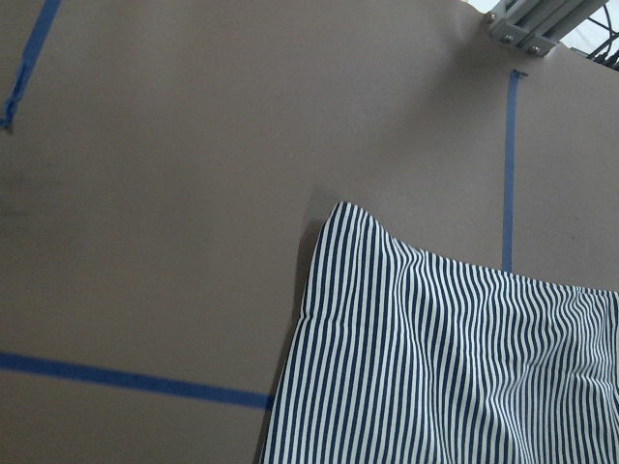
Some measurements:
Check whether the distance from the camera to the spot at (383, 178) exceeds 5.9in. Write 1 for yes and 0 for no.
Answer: 1
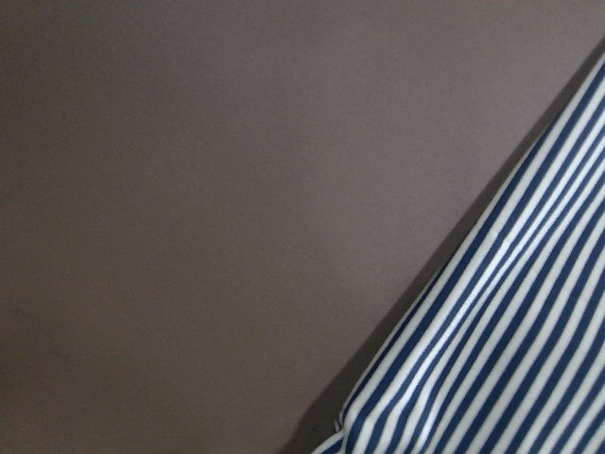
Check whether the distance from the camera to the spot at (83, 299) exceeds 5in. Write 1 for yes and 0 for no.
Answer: 1
